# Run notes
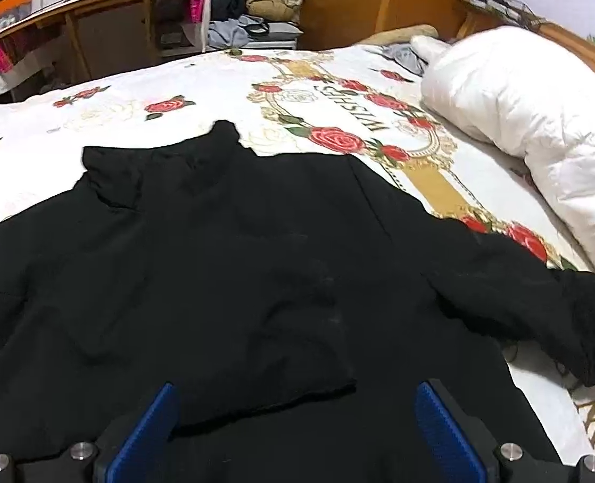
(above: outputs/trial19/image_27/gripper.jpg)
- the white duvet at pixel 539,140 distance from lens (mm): 454
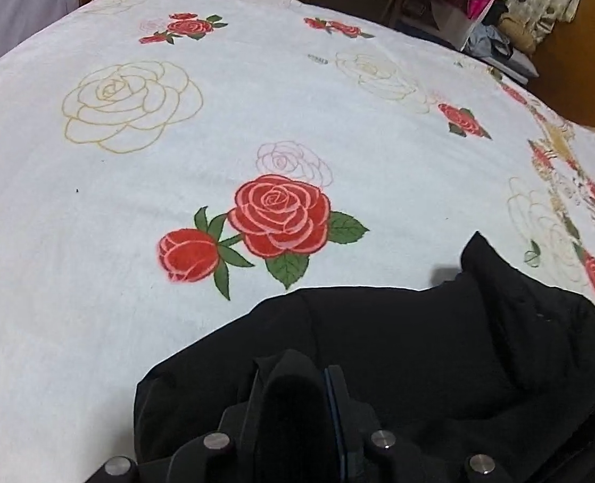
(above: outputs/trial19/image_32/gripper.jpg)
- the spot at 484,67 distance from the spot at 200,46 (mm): 787
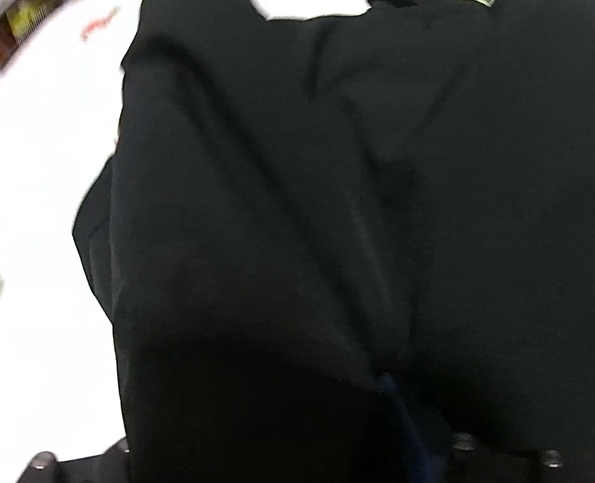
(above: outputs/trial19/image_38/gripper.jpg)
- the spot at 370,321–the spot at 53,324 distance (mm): 204
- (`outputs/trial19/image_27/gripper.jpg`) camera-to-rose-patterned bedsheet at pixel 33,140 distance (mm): 508
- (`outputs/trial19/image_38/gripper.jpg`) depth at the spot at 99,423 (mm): 139
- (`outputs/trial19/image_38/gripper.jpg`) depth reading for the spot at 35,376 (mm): 159
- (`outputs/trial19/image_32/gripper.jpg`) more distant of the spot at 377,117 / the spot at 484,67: spot at 484,67
